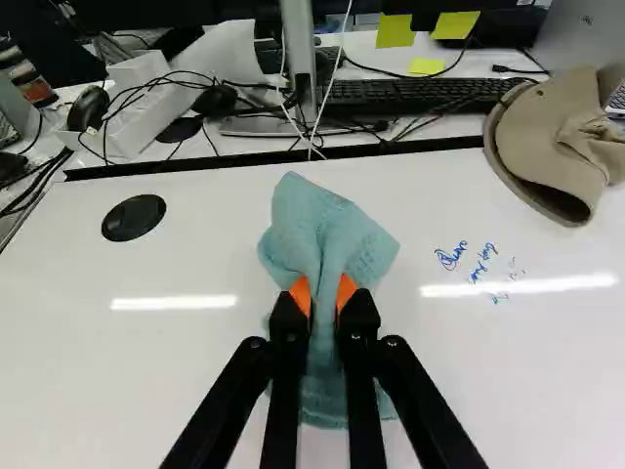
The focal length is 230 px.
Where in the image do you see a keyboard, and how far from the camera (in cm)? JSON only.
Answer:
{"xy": [414, 95], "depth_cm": 42.2}

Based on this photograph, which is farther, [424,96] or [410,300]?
[424,96]

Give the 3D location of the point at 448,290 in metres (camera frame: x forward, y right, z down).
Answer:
(0.252, 0.138, 0.052)

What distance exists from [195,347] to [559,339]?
354mm

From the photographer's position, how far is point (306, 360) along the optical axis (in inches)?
5.01

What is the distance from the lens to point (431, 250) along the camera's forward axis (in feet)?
0.924

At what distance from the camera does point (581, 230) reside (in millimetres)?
288

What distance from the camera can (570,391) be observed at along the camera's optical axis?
193 mm

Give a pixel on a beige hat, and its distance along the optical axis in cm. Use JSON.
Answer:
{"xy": [562, 147], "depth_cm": 33.4}

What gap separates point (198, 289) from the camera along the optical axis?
0.866 feet

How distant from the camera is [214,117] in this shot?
0.465 m

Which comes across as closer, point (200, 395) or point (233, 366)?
point (233, 366)

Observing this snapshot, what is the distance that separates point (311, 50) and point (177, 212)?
30.6cm

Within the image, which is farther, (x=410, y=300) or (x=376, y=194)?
(x=376, y=194)

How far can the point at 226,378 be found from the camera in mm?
105

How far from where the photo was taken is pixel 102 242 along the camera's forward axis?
0.308 meters

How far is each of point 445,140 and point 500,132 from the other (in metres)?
0.086

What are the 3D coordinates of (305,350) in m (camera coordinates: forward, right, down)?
(0.122, -0.008, 0.056)

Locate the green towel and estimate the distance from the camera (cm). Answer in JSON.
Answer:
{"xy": [318, 219], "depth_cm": 16.5}

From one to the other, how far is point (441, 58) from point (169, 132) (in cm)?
66.8
